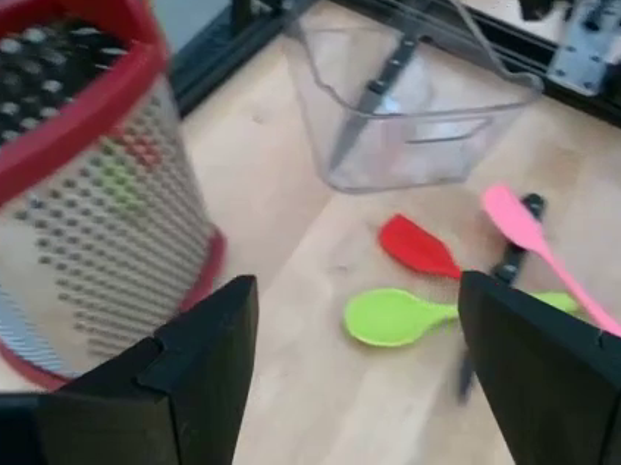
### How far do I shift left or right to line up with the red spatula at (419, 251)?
Right: 3.1 inches.

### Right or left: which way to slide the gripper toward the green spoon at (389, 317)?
Right.

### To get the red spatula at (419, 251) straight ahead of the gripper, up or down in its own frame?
Down.

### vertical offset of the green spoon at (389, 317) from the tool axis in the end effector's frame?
Down: 5.5 inches.

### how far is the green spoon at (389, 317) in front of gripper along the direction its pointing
7.9 inches.

